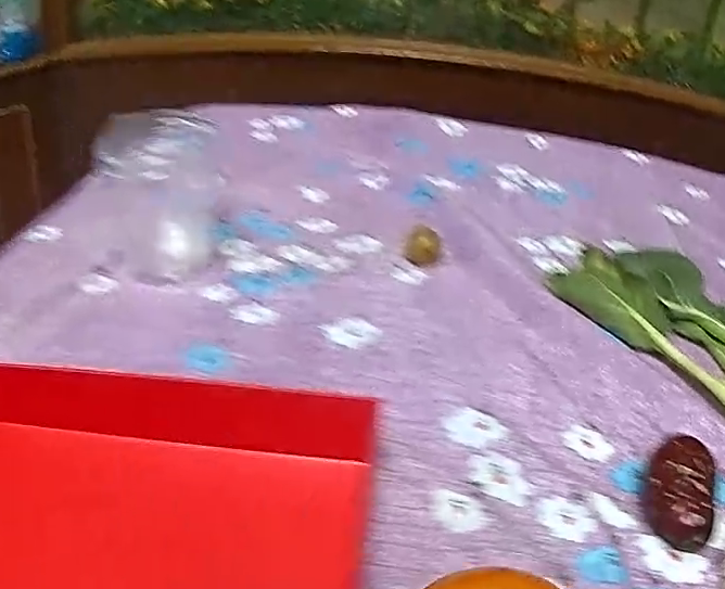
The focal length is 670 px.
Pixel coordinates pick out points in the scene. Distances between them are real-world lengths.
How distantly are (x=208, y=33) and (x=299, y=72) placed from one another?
0.21 meters

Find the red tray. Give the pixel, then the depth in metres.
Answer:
[117,512], 0.237 metres

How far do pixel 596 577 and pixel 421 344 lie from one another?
156 millimetres

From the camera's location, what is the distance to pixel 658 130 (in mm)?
1249

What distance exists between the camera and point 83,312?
36.0cm

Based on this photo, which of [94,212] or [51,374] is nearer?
[51,374]

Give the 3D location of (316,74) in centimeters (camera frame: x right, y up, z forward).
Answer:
(-10.3, 43.8, 127.5)

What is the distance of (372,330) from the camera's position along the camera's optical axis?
1.148 feet

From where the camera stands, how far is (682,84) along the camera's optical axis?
4.092 ft

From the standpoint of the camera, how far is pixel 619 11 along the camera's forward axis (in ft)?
4.02

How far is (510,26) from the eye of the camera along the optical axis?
1.26m

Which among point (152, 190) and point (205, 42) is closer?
point (152, 190)

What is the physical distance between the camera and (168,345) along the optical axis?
0.34 metres

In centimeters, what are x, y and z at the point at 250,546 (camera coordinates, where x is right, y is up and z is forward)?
(-4.3, -8.8, 22.6)

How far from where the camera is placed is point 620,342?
0.34m

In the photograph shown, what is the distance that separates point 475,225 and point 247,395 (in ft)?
0.86

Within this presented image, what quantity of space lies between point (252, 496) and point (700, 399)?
22.6 cm

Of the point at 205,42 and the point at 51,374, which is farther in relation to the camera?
the point at 205,42
